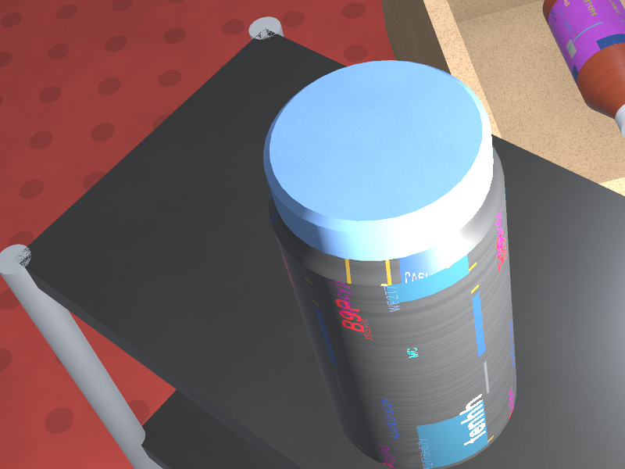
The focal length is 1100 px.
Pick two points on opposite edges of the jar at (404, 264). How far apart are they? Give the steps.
Actual size ≈ 5.8 cm
Opposite edges: (290, 277), (508, 254)
Apparent size = √((508 − 290)² + (277 − 254)²) = 219 px
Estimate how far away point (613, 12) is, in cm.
84.4
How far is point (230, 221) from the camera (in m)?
0.43
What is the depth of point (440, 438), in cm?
33.2
